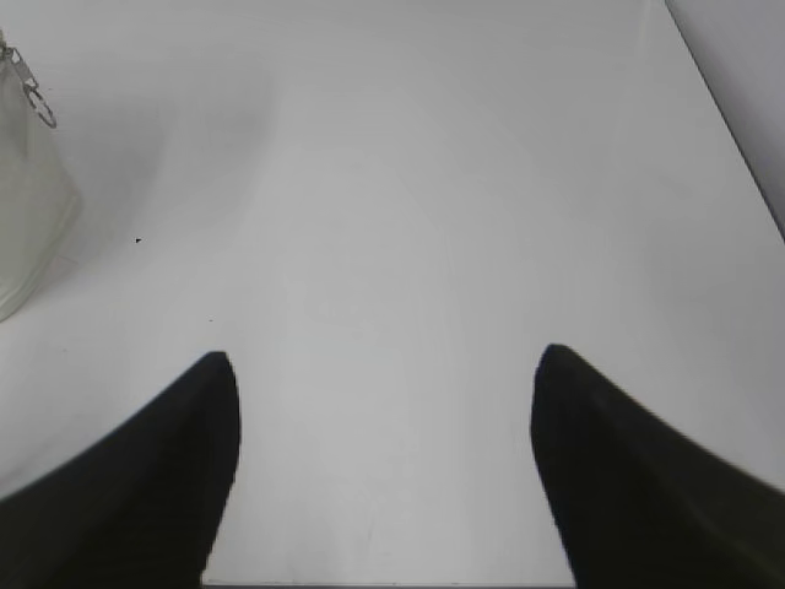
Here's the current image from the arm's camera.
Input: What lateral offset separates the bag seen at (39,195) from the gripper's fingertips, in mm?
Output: left 208
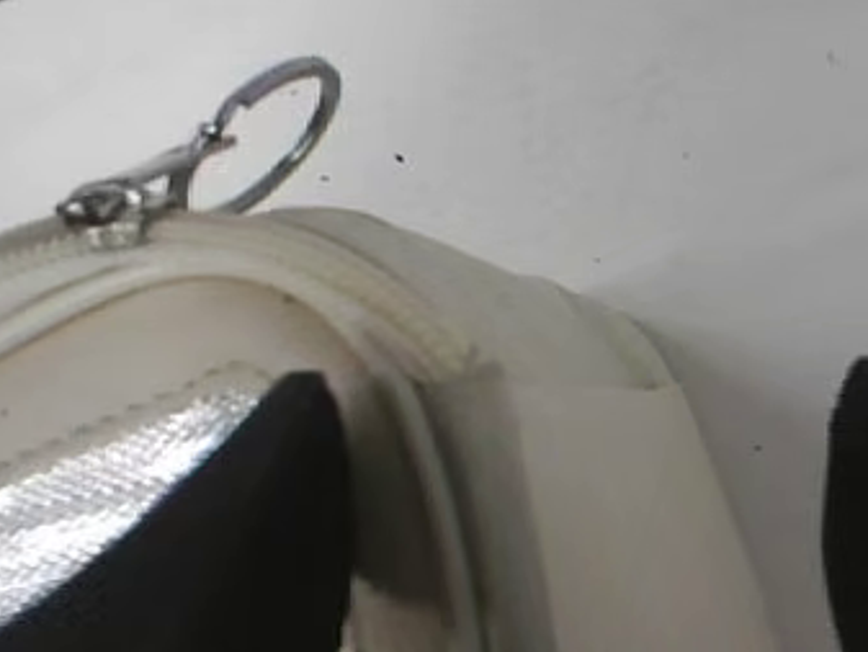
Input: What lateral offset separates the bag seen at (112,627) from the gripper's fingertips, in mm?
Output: left 30
